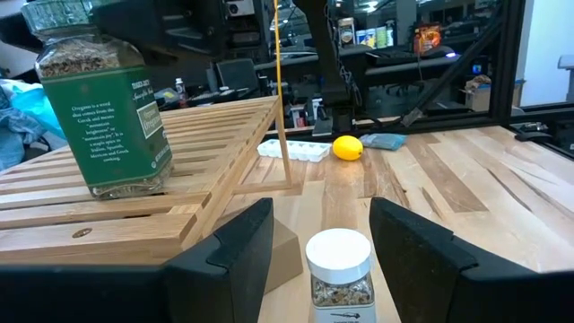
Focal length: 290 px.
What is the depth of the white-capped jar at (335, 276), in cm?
20.0
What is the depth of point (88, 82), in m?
0.146
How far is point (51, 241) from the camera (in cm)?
13.7
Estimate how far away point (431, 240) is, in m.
0.070
